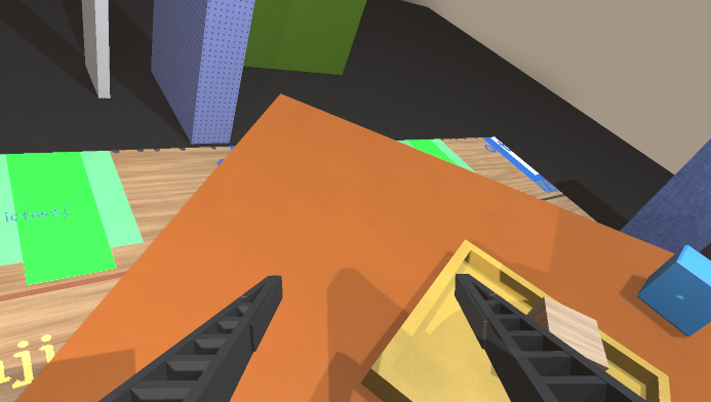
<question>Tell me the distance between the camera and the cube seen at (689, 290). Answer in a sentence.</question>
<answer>It's roughly 27.2 centimetres from the lens.</answer>
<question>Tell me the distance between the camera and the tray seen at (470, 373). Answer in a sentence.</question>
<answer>It's roughly 19.1 centimetres from the lens.</answer>
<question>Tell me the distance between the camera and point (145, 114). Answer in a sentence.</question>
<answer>It's roughly 176.9 centimetres from the lens.</answer>
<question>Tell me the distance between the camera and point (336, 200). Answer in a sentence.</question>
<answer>It's roughly 26.5 centimetres from the lens.</answer>
